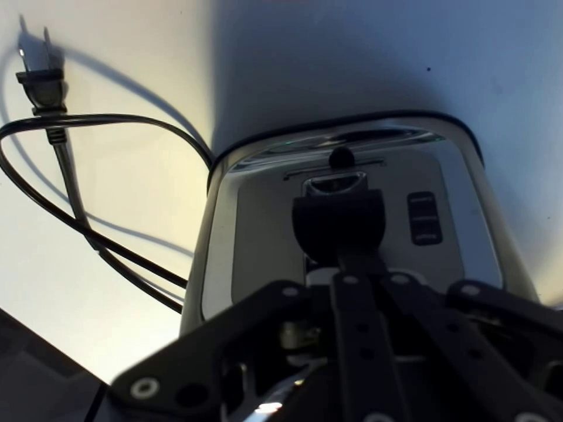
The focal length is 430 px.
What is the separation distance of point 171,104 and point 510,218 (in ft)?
0.838

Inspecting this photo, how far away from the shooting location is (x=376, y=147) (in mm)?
242

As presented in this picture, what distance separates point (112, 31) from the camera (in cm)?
26.1

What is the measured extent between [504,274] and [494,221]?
1.16 inches

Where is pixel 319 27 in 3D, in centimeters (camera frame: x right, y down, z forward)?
(2.2, -10.7, 25.3)

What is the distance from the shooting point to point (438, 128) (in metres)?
0.243

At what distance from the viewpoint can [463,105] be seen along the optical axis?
274mm

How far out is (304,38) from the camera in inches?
10.10

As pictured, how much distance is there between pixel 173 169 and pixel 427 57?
18.5cm

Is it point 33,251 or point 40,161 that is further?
point 33,251

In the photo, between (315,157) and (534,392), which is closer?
(534,392)

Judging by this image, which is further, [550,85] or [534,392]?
[550,85]

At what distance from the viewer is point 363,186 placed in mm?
221

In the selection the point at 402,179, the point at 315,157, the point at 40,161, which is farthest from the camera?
the point at 40,161

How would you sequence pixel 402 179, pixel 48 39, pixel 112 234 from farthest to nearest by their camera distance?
pixel 112 234 → pixel 48 39 → pixel 402 179

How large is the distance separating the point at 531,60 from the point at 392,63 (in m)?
0.079

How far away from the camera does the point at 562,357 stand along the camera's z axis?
0.333ft

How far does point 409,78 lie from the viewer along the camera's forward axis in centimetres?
26.6

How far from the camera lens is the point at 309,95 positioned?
0.905 feet

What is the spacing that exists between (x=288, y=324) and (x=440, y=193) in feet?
0.399

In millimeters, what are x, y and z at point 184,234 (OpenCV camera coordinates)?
(-79, 19, 348)

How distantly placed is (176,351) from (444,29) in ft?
0.773

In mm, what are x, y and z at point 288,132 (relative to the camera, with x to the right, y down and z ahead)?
(5, -50, 275)
